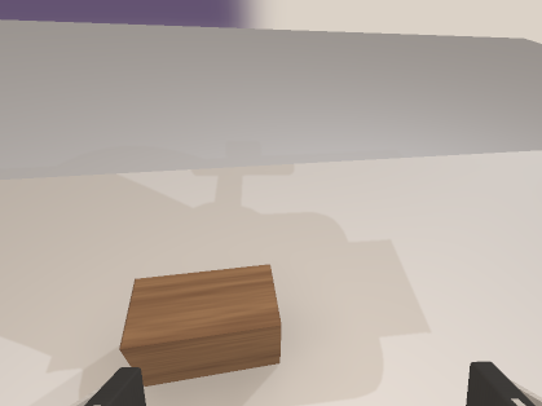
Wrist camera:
Q: Say the depth of the block @ 202,323. Answer in a sentence.
A: Relative to the camera, the block @ 202,323 sits at a depth of 0.11 metres.
Q: Is pixel 132,114 or pixel 126,73 the nearer one? Answer in a sentence.
A: When pixel 132,114 and pixel 126,73 are compared by distance to the camera, the closer is pixel 132,114.
Q: Calculate the distance from pixel 415,153 to the block @ 202,323. Answer in a sentence.
A: Taking depth into account, pixel 415,153 and the block @ 202,323 are 1.79 metres apart.
Q: For this image, determine the depth of pixel 360,151. Answer in a sentence.
A: Judging by eye, pixel 360,151 is 1.67 metres from the camera.
Q: Does pixel 76,168 or pixel 211,274 sit farther from the camera? Answer in a sentence.
A: Of pixel 76,168 and pixel 211,274, the one sitting further away is pixel 76,168.
Q: Estimate the camera's range to pixel 282,85. Answer in a sentence.
A: The z-distance from the camera to pixel 282,85 is 2.48 metres.
Q: Quick one: depth of pixel 415,153? Answer in a sentence.
A: The camera depth at pixel 415,153 is 1.67 metres.
